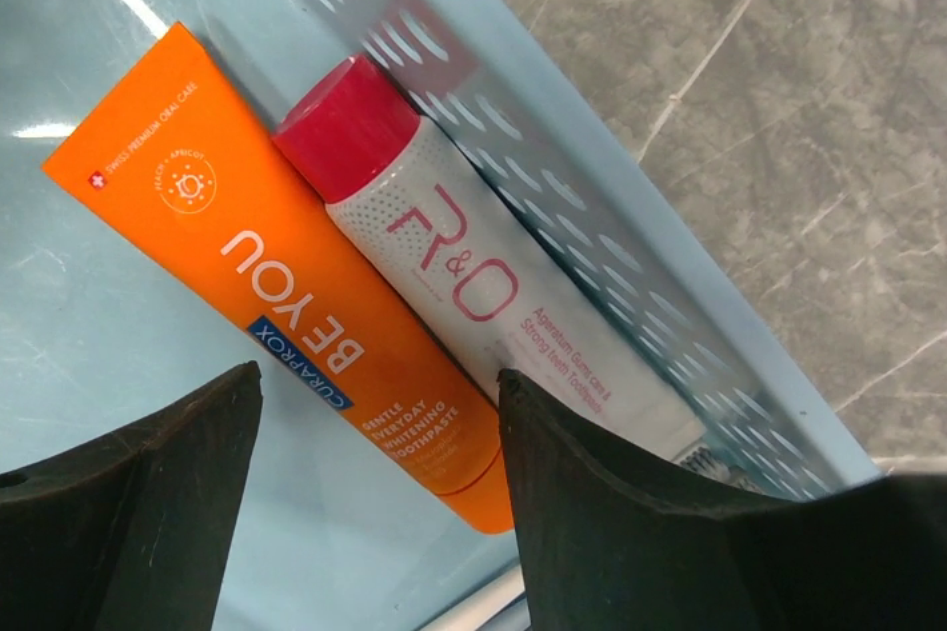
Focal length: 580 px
- Give the lateral move that would center the gripper on the red cap at column 346, row 131. Measure in cm. Leave out the unit. Use signs: + is left.
= +0.5
- How far forward is the red cap at column 346, row 131, measured from the fingertips along where the gripper points, in cm? Leave out the unit.
= 2.1
